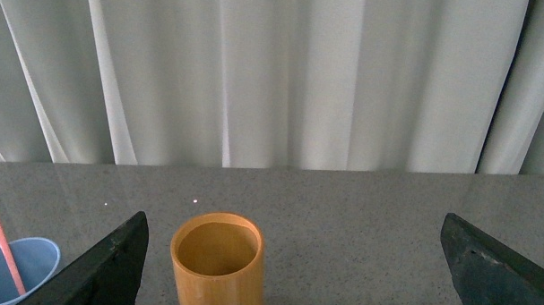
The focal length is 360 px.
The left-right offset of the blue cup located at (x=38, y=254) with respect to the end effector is 0.230 metres to the left.
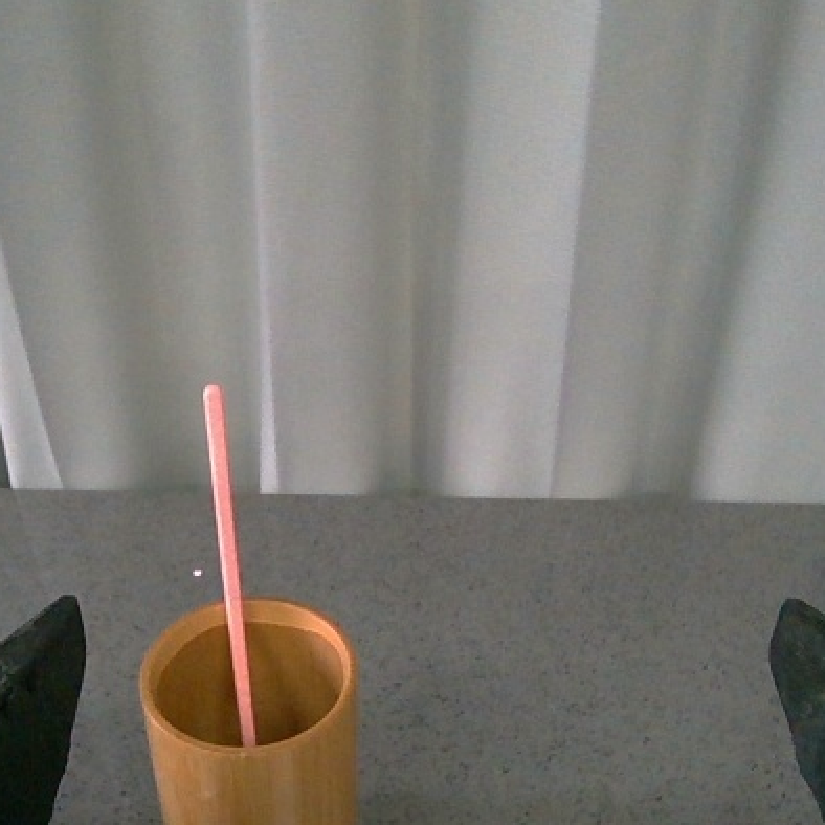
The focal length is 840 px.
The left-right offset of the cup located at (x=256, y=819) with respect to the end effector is 0.040 metres to the left.
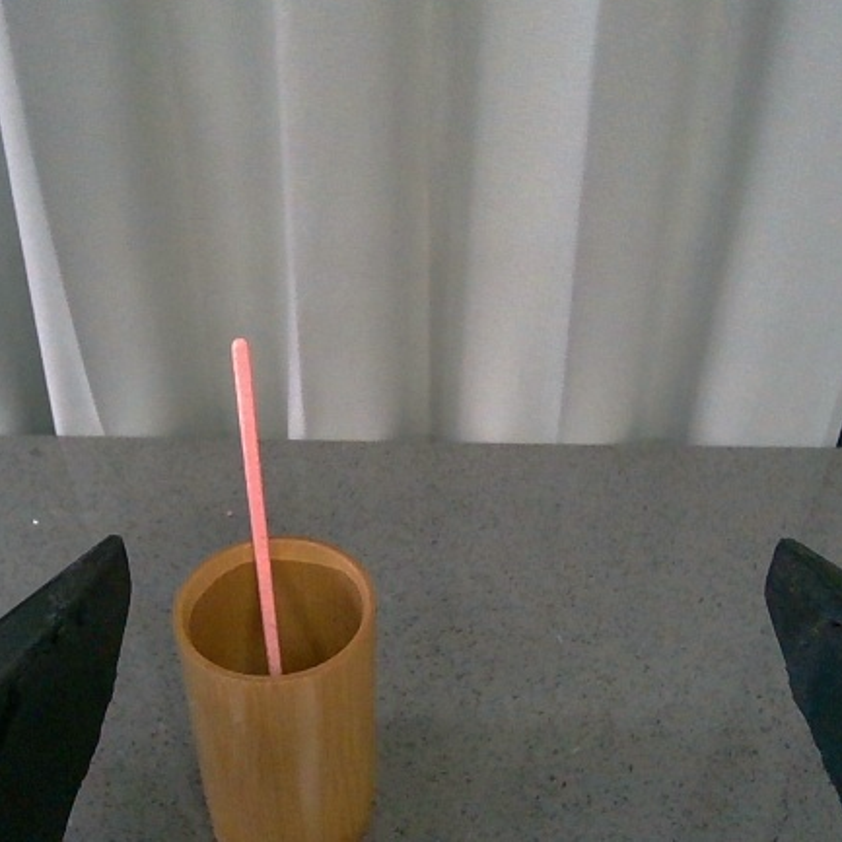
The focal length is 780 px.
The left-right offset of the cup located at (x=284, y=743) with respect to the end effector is 0.041 metres to the left.
